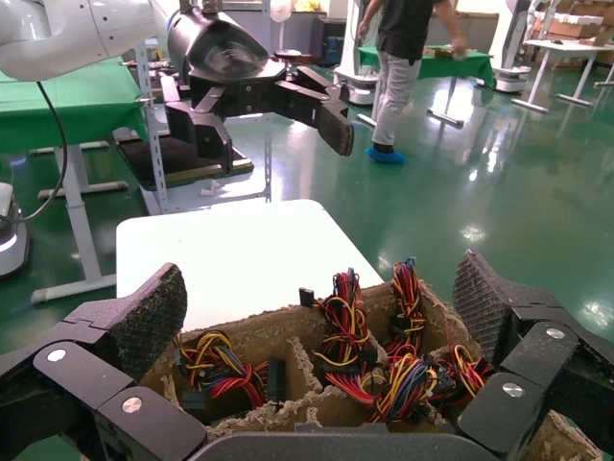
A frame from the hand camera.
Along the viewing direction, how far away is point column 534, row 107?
465 centimetres
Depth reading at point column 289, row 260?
97 centimetres
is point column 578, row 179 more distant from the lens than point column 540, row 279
yes
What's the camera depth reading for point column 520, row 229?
249 centimetres
